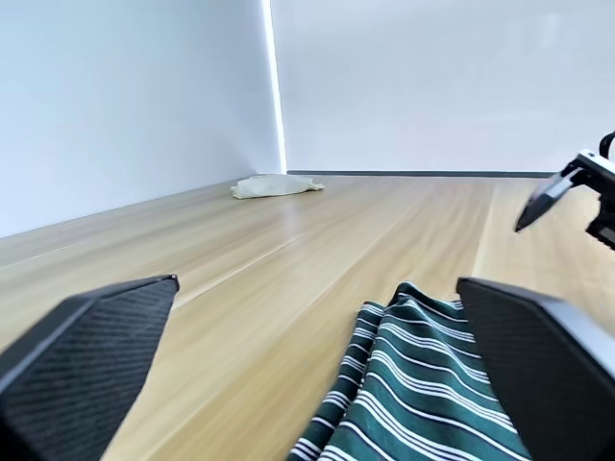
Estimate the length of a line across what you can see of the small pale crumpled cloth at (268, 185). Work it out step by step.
Real size ≈ 21.0 cm
Edges: (230, 188), (314, 182)
Apparent size = sqrt((314 - 230)^2 + (188 - 182)^2) = 84 px
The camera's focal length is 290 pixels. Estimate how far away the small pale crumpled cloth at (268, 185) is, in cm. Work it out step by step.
Depth = focal length * real size / apparent size = 290 * 21.0 / 84 = 72.5 cm
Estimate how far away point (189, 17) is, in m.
0.704
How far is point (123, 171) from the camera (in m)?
0.662
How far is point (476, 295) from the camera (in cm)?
7.9
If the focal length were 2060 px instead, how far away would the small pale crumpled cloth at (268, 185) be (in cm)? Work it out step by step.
Depth = focal length * real size / apparent size = 2060 * 21.0 / 84 = 515.0 cm
